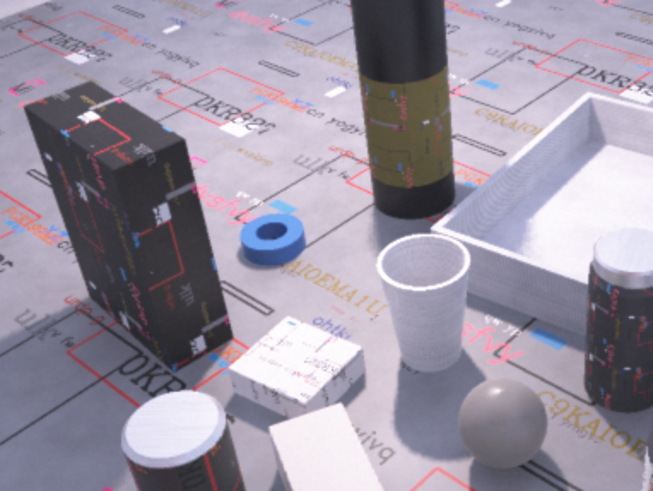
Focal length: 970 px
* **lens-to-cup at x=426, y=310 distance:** 0.768 m.
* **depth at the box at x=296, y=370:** 0.801 m.
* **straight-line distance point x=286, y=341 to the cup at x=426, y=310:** 0.132 m.
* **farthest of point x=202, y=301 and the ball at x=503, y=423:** Point x=202, y=301.
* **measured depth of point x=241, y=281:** 0.956 m.
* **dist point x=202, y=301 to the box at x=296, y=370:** 0.107 m.
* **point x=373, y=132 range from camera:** 0.967 m.
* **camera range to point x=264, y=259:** 0.968 m.
